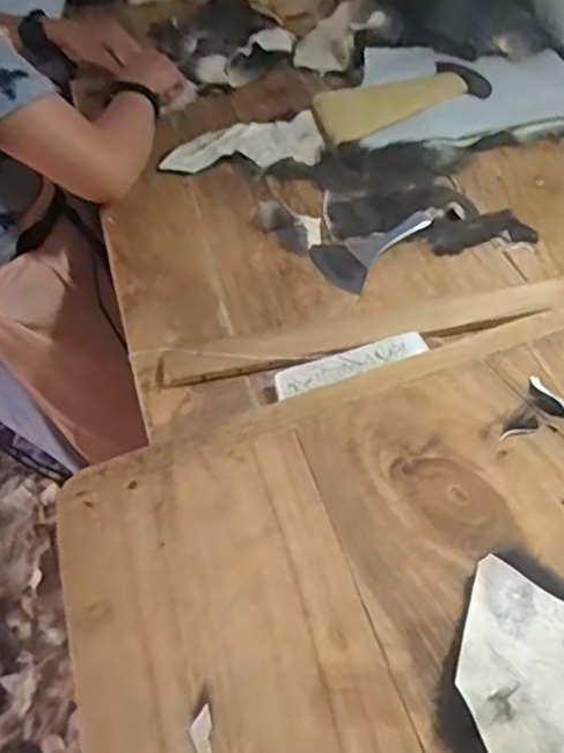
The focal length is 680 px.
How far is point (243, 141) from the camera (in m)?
0.909
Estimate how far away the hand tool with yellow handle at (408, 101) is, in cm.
95.6
